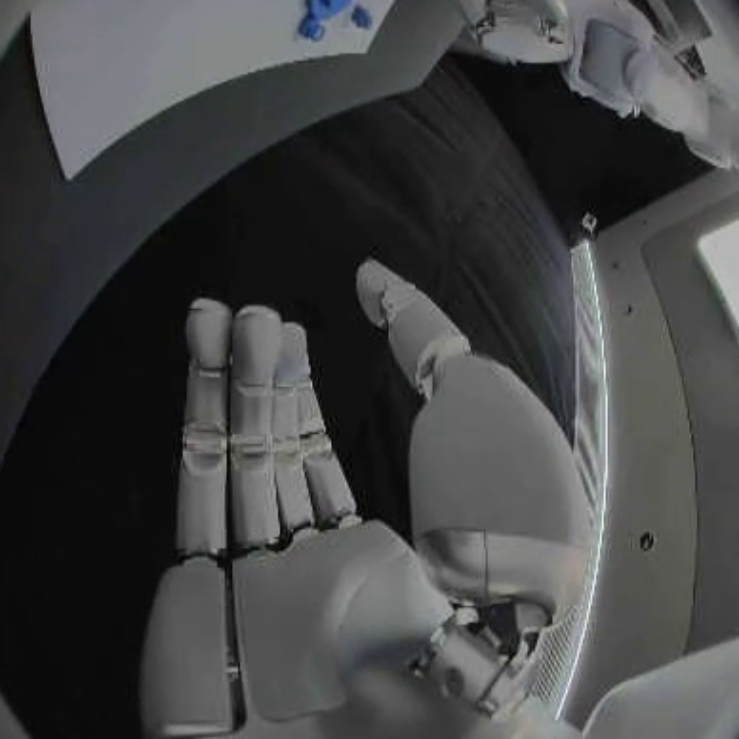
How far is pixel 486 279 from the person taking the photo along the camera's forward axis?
1.075 metres

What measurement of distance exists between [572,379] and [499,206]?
107.2cm

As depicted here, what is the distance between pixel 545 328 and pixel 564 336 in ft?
1.260

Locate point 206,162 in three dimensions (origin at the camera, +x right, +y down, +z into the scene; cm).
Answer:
(-17.6, -18.3, 21.3)

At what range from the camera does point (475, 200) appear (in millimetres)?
1187

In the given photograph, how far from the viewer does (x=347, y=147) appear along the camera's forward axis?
78.6cm

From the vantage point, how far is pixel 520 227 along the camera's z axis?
147.7 cm

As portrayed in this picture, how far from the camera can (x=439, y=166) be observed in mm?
1071

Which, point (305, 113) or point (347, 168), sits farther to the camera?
point (347, 168)

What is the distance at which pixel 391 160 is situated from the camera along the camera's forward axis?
0.894 meters

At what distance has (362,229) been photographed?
749 mm

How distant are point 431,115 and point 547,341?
125.6 centimetres

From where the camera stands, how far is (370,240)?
0.755 meters

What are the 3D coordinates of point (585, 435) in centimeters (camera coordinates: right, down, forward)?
(138.4, 32.6, 128.4)

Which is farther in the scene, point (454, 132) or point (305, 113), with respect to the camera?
point (454, 132)

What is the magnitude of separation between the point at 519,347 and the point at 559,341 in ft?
2.150

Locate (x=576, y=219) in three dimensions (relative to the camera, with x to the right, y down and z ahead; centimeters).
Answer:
(249.0, -145.2, 232.1)

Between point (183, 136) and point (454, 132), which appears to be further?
point (454, 132)

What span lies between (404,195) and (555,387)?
119.9cm

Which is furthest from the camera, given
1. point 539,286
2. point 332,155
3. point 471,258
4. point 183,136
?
point 539,286

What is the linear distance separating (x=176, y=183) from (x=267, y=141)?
14.8 cm

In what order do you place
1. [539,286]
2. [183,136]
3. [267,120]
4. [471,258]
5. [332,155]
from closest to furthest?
[183,136] → [267,120] → [332,155] → [471,258] → [539,286]

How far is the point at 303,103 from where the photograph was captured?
0.927ft
